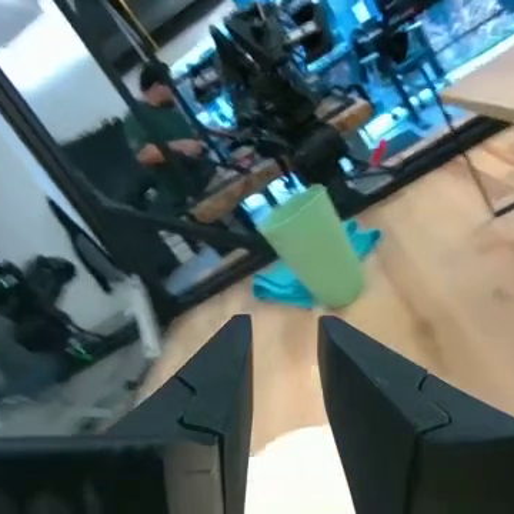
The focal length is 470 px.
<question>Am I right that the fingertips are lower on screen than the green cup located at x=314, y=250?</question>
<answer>yes</answer>
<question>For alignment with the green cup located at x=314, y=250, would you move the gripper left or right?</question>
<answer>right</answer>
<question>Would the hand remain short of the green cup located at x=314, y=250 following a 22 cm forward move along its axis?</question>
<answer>yes</answer>
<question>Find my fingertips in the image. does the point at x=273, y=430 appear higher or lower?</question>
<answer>lower</answer>
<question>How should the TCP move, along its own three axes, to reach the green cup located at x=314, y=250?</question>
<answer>5.4 cm to the right, 11.1 cm down, 36.7 cm forward</answer>
